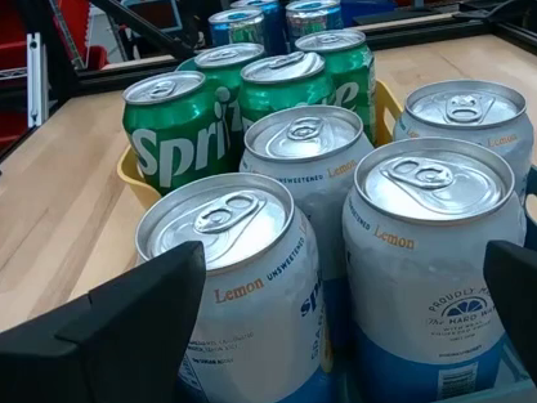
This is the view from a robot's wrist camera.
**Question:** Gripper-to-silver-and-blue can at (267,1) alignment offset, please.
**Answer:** The move is 49 millimeters left and 79 millimeters up.

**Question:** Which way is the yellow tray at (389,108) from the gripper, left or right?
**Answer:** Hmm, right.

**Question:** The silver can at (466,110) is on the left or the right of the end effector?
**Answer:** That's right.

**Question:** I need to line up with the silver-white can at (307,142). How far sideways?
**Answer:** That's 10 millimeters left.

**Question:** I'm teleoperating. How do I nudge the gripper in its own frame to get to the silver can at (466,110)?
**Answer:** The hand-frame displacement from the fingertips to the silver can at (466,110) is 63 millimeters right, 21 millimeters up and 93 millimeters forward.

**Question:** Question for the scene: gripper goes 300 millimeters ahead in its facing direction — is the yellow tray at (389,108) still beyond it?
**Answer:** No

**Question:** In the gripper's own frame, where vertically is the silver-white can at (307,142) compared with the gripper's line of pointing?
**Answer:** Offset is 8 millimeters up.

